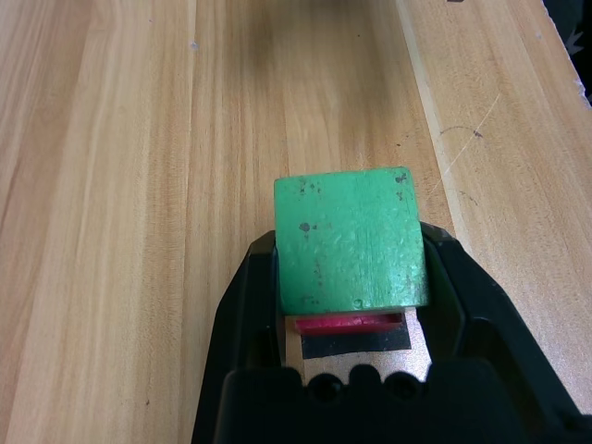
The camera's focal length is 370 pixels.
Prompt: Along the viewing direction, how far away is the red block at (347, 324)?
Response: approximately 121 mm

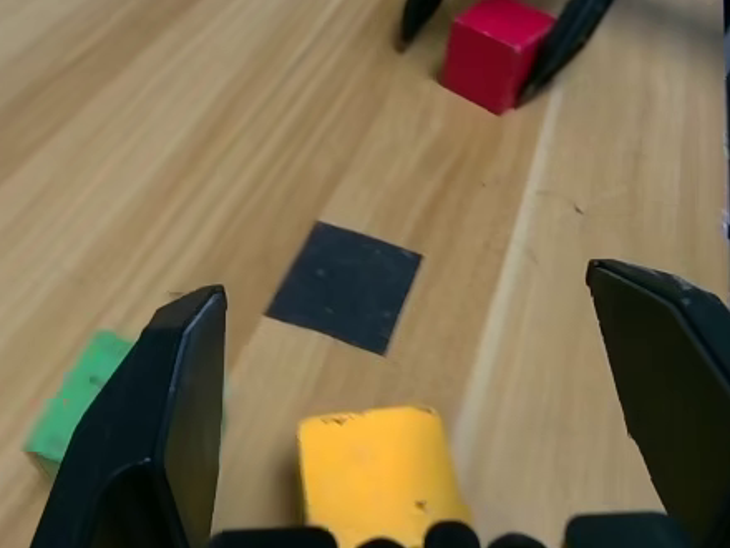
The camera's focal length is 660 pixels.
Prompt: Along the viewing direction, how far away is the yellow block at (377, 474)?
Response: approximately 173 mm

